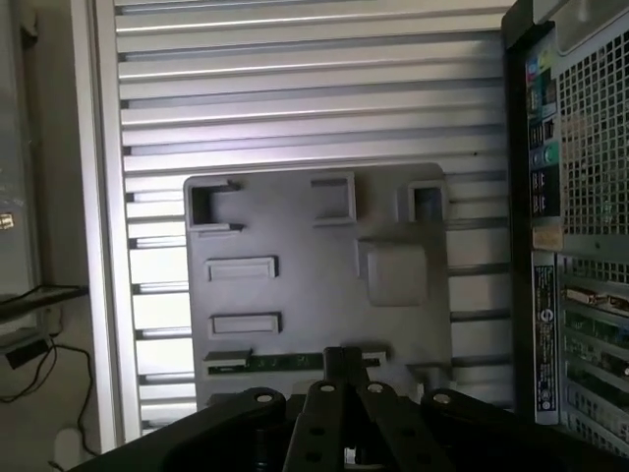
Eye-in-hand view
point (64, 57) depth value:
115.3 centimeters
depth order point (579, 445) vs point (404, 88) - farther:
Point (404, 88)
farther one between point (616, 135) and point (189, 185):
Point (189, 185)
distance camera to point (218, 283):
32.3 centimeters
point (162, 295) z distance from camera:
33.3 centimeters
